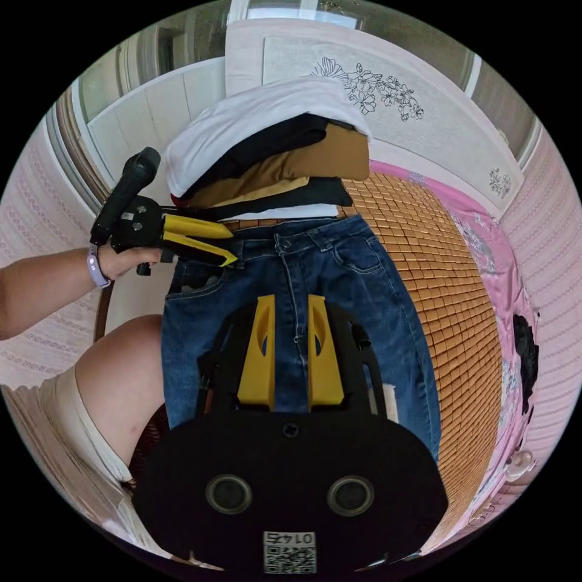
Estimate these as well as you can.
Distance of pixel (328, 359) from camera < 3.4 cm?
No.
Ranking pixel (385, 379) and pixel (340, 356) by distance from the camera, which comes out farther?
Pixel (385, 379).
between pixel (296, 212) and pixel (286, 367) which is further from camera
Pixel (296, 212).
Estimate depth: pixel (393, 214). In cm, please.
37.0 cm.
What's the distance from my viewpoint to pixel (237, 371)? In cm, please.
6.8 cm.
